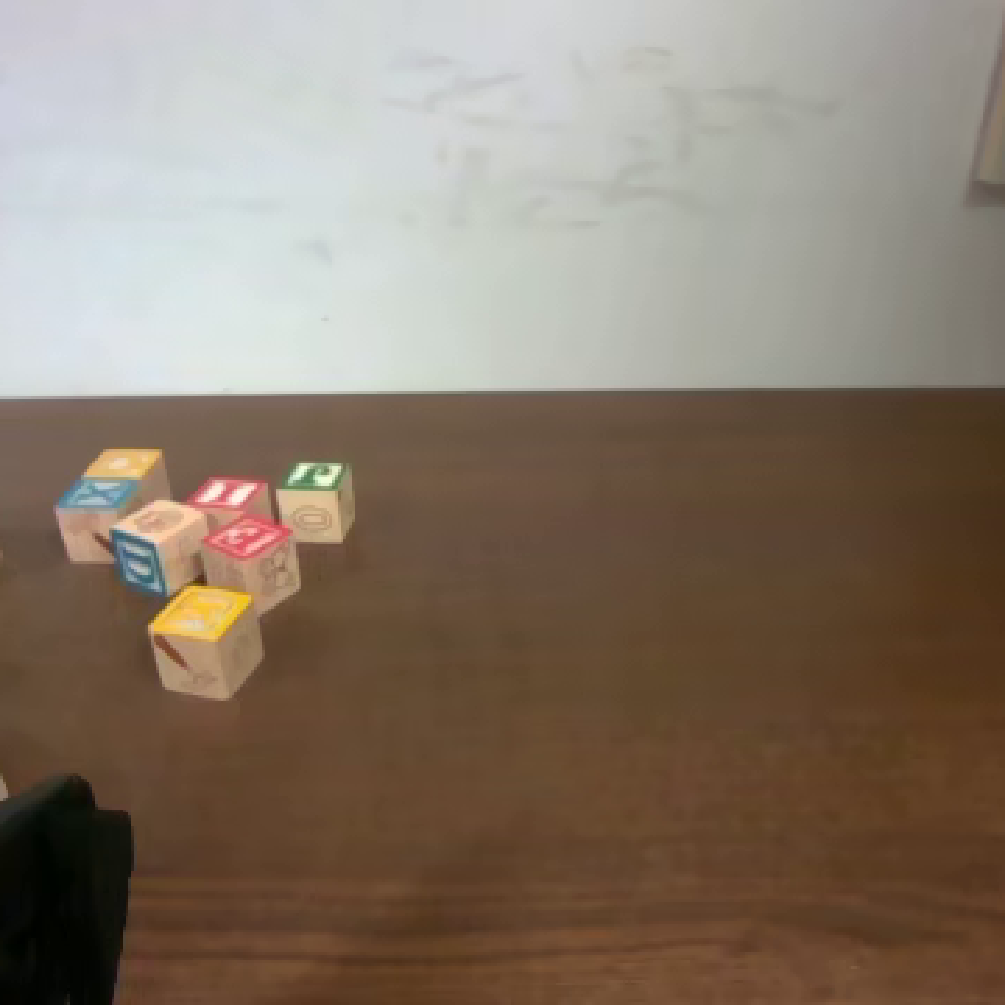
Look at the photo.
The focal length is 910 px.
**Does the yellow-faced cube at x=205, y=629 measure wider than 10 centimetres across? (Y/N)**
N

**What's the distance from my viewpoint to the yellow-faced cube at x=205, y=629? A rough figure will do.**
approximately 35 centimetres

